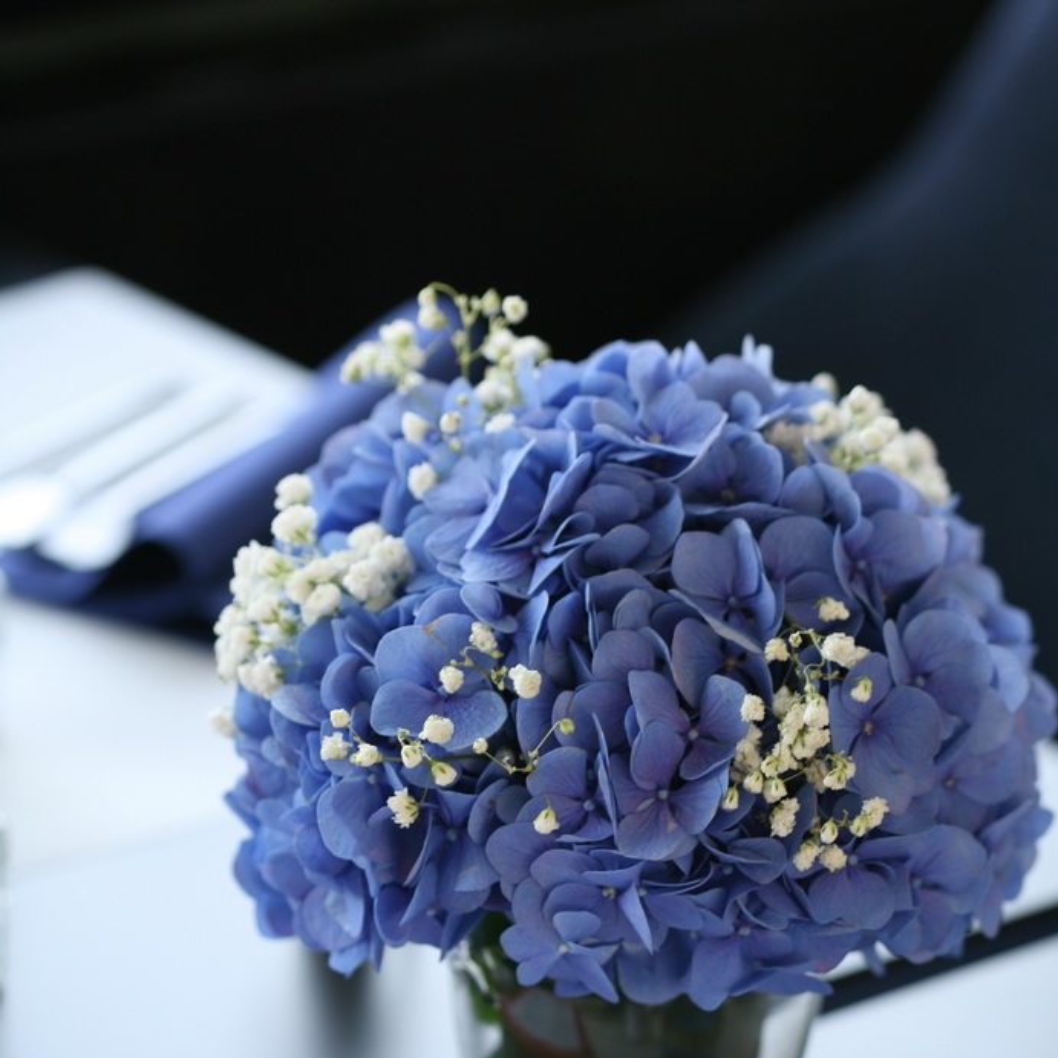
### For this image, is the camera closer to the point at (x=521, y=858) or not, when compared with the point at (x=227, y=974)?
Yes.

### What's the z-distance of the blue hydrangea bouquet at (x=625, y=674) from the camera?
About 76.9 cm.

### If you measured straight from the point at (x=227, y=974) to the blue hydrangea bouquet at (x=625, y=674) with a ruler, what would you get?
About 30.5 cm.

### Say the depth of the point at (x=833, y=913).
About 77.7 cm.

